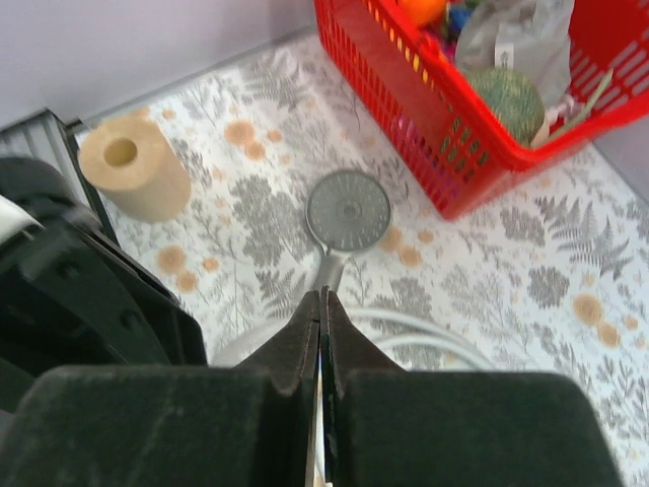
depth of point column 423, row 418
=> Roughly 3.1 centimeters.
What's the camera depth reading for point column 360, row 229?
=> Roughly 53.8 centimeters.
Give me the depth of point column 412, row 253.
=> Roughly 55.9 centimeters.
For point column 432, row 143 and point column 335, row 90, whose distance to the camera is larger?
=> Point column 335, row 90.
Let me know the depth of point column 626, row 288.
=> Roughly 54.7 centimeters.
